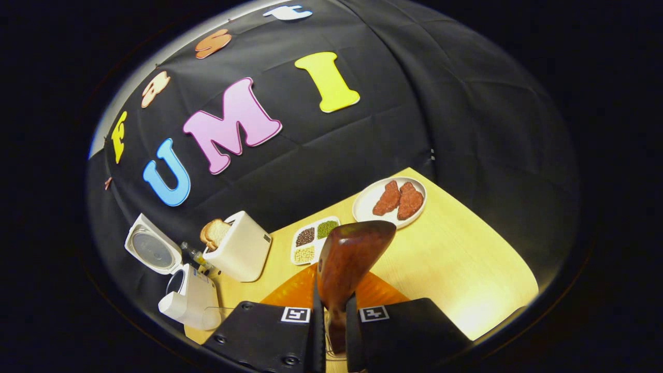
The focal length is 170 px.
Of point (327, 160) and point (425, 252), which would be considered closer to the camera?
point (425, 252)

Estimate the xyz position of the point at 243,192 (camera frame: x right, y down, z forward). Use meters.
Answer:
(-0.353, 0.007, 0.594)

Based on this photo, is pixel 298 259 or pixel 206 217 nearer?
pixel 298 259

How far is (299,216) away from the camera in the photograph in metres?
0.680

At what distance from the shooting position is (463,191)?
62.0 centimetres

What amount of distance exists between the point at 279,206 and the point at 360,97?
57.8 centimetres

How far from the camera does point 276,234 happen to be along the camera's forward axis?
21.89 inches

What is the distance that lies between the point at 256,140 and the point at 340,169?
0.339 m

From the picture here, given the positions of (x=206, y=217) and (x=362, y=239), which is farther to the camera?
(x=206, y=217)

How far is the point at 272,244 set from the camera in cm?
51.5

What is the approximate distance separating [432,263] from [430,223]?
0.107 metres

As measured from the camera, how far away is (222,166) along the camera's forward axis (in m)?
0.535

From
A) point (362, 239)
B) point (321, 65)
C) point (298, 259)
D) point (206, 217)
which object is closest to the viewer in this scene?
point (362, 239)

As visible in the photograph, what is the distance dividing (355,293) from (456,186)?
2.702 ft

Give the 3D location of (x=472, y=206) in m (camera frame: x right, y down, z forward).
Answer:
(0.691, 0.091, 0.603)

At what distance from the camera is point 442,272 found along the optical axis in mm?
204

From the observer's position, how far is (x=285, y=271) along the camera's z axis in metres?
0.382

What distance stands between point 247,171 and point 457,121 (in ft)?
2.805

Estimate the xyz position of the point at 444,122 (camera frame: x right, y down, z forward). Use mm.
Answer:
(468, -325, 525)

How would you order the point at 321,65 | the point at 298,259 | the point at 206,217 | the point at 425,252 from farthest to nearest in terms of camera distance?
the point at 206,217 > the point at 321,65 > the point at 298,259 > the point at 425,252

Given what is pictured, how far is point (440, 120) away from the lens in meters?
0.538

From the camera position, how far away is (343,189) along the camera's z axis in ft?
2.190

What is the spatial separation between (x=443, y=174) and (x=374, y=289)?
0.816 meters
